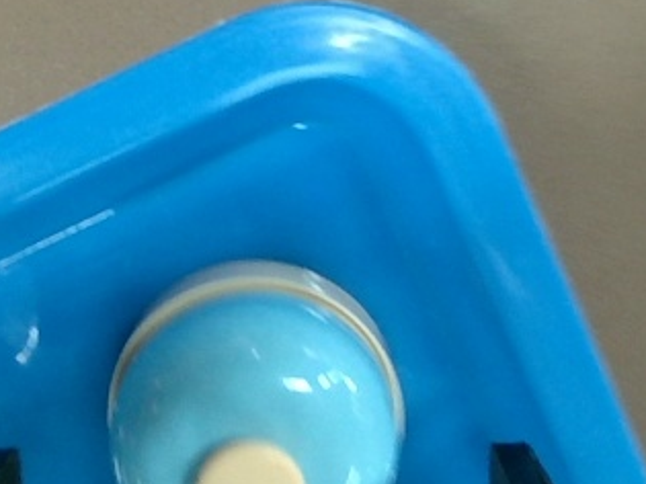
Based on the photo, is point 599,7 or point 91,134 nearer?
point 91,134

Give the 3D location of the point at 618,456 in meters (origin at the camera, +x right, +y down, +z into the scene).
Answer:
(0.059, 0.042, 0.163)

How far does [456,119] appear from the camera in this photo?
14.6 centimetres

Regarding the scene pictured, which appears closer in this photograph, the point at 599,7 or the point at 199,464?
the point at 199,464

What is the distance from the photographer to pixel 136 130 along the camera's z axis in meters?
0.14

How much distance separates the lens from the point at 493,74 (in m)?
0.17

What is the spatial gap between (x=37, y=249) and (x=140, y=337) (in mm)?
32

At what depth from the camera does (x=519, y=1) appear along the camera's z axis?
0.17 meters

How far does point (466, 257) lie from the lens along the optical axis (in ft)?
0.51

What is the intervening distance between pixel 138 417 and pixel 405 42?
8.7 centimetres

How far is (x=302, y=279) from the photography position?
0.17 metres

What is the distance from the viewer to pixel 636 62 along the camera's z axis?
0.579 ft

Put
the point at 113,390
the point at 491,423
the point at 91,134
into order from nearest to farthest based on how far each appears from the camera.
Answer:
the point at 91,134
the point at 113,390
the point at 491,423

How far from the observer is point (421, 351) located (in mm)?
186

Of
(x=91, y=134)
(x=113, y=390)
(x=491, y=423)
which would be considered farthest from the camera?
(x=491, y=423)

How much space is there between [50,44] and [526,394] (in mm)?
125

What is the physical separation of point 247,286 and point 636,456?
8.5 cm

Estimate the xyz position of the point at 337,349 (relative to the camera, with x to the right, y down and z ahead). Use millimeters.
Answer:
(3, 20, 152)

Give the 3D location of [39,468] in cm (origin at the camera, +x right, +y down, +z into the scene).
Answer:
(-6.6, 5.2, 18.7)

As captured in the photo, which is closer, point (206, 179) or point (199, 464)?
point (199, 464)

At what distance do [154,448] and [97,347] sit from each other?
38mm

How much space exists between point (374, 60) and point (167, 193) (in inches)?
2.30

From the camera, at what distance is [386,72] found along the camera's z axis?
14.3 centimetres
